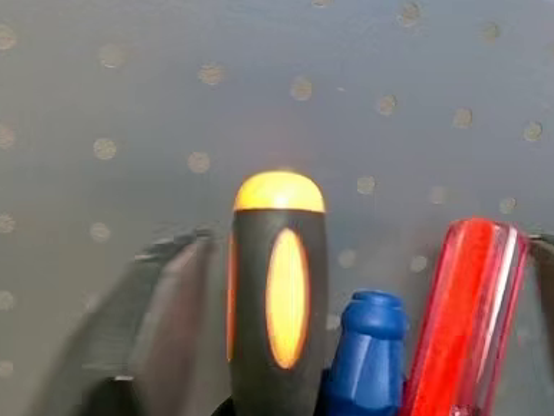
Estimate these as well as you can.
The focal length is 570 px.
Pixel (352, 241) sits 17.3 cm from the camera.
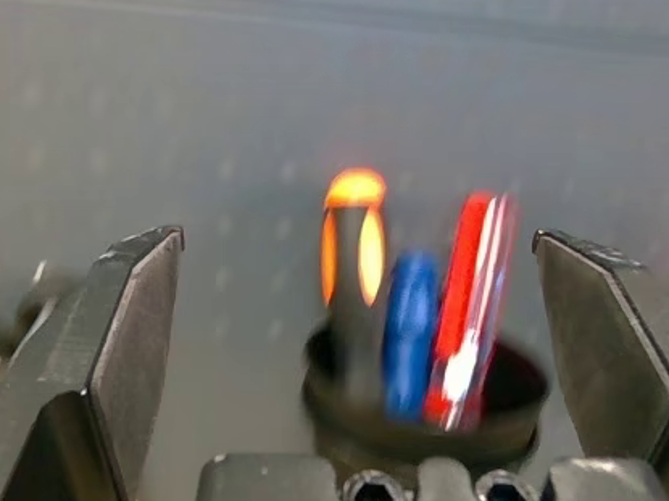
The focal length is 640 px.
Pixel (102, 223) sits 25.2 cm from the camera.
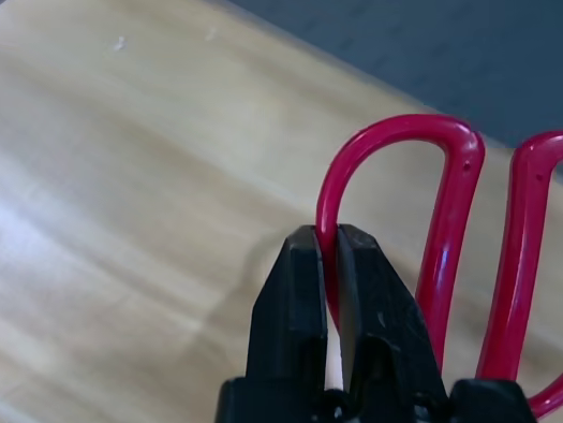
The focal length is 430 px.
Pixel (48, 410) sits 16.4 cm from the camera.
